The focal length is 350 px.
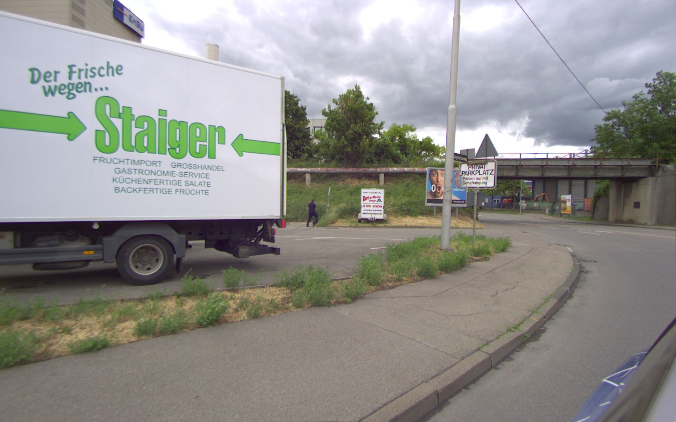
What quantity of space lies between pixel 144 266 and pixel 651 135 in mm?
54401

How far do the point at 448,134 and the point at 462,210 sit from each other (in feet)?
66.0

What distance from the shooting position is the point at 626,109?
38.5 meters

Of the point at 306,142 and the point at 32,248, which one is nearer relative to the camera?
the point at 32,248

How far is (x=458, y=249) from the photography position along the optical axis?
9.34m

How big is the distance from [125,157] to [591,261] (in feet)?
40.4

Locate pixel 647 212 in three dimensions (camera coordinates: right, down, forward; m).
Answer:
(29.93, 0.51, 33.30)

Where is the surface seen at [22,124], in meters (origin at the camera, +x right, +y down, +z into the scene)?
(-4.05, -1.03, 4.55)

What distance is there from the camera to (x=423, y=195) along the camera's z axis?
28.7m

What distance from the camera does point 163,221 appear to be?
19.7ft

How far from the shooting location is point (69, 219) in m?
4.87

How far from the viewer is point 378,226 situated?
21.7 meters

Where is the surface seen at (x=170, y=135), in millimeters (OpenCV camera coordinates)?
(-2575, -1091, 5541)

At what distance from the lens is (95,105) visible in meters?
4.98

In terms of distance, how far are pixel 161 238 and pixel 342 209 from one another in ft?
71.6

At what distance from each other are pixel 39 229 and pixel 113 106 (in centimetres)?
213

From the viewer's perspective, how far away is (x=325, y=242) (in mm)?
11903

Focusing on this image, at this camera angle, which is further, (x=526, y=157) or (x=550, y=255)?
(x=526, y=157)

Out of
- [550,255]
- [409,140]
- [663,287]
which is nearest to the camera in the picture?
[663,287]

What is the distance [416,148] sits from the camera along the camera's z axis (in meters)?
41.7

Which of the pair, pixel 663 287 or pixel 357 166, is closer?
pixel 663 287

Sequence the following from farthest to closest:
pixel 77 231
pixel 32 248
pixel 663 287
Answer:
pixel 663 287, pixel 77 231, pixel 32 248

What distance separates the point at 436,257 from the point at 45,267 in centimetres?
690
